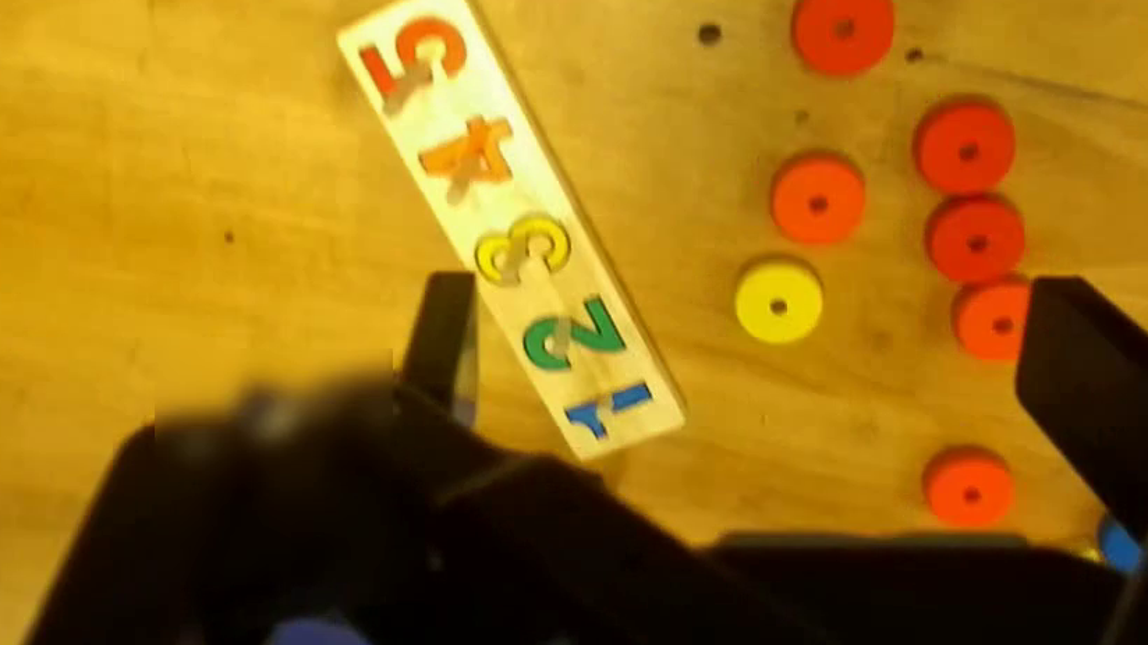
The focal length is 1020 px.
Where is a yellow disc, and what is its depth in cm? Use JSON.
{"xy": [778, 304], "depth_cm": 42.9}
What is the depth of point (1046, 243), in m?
0.412
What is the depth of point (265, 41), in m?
0.415
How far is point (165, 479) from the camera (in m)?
0.101
